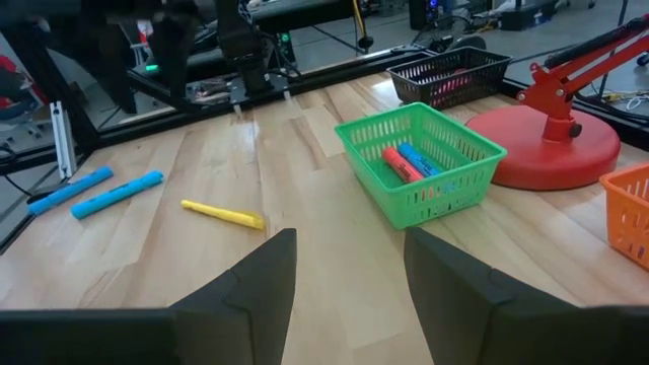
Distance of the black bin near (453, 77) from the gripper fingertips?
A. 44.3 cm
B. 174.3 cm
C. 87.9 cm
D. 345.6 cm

A

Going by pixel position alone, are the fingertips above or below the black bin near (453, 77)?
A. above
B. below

B

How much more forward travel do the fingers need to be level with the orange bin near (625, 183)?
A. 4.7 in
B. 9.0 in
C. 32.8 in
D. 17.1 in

A

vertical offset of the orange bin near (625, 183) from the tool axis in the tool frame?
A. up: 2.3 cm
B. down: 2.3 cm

B

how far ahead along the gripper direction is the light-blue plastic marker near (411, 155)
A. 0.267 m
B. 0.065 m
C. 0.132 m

A

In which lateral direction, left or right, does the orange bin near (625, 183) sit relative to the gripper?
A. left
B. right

B

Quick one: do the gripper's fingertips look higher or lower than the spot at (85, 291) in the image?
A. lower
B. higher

B

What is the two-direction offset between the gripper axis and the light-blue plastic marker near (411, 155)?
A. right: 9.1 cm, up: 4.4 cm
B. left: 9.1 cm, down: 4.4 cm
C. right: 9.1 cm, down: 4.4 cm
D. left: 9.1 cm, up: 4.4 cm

C

